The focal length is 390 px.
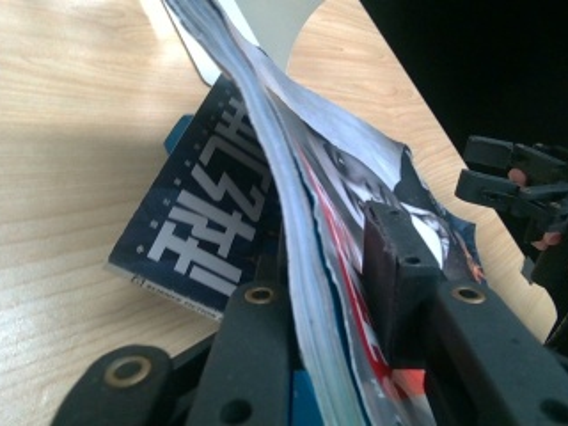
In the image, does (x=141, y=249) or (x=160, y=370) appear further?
(x=141, y=249)

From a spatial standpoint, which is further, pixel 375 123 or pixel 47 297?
pixel 375 123

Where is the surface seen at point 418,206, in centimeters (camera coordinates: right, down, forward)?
(9.9, -0.5, 27.9)

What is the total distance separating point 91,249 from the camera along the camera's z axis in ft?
0.659

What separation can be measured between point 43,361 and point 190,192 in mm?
95

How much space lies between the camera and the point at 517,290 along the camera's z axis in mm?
451

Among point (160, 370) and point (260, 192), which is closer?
point (160, 370)

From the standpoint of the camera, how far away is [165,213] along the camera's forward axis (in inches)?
6.81

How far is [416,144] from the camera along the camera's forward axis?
1.547ft

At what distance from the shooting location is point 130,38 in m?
0.283

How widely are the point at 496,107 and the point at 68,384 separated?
1064 millimetres

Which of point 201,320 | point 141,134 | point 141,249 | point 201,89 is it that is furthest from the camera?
point 201,89

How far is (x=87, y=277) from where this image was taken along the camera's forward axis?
0.635 feet

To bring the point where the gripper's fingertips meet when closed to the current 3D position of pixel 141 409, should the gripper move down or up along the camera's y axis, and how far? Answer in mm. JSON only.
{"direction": "down", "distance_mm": 18}

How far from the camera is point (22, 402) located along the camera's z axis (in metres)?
0.158

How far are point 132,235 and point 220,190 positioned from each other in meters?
0.051

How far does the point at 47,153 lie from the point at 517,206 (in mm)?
301

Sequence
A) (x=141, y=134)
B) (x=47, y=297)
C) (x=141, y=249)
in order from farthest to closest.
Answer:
(x=141, y=134) → (x=47, y=297) → (x=141, y=249)

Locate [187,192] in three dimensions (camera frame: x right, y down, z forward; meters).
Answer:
(-0.046, -0.010, 0.185)

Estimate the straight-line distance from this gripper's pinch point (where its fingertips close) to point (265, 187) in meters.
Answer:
0.108

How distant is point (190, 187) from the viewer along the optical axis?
187 mm

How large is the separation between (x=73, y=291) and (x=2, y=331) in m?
0.030

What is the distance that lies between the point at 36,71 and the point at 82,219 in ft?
0.318

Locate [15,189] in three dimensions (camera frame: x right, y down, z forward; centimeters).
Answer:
(-13.2, -1.2, 19.4)

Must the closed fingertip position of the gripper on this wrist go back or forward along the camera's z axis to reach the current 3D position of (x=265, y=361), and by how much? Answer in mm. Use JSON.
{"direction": "back", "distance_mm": 54}

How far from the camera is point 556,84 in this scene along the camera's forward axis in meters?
0.856

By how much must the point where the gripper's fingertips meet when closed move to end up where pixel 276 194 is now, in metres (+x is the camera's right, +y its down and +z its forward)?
(-0.019, -0.018, 0.104)
